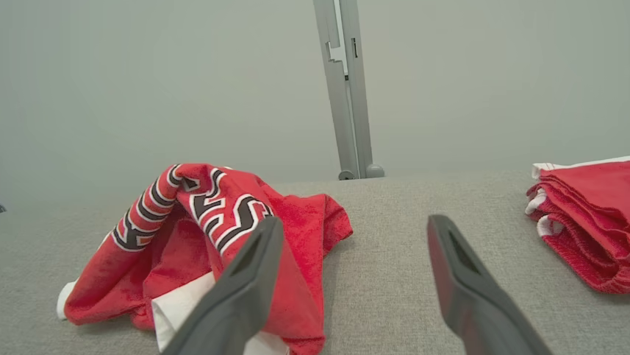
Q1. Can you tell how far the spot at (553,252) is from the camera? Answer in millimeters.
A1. 272mm

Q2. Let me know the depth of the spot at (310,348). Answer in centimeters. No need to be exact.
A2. 19cm

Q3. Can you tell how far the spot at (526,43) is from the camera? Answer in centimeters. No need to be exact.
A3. 64cm

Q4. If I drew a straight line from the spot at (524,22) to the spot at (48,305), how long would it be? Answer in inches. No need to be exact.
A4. 31in

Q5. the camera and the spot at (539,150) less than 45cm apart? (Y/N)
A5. N

